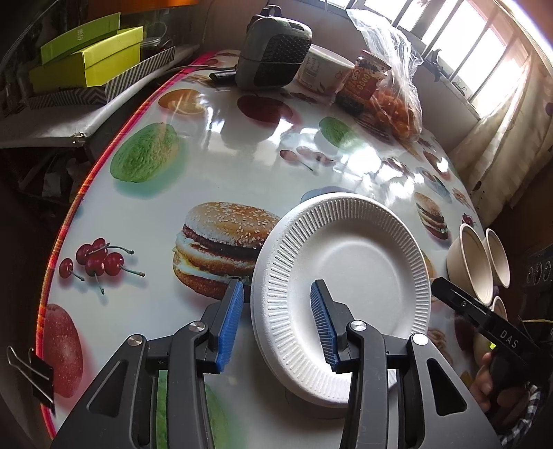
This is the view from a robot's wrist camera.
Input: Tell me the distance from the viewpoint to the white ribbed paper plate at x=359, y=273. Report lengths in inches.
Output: About 6.6 in.
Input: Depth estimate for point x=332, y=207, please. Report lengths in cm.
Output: About 16.6 cm.
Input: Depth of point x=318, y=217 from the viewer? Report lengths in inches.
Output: About 6.3 in.
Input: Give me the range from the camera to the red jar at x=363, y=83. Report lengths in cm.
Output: About 29.7 cm.
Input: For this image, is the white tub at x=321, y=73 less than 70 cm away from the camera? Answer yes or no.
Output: Yes.
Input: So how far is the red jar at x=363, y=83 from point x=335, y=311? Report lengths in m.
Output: About 0.398 m.
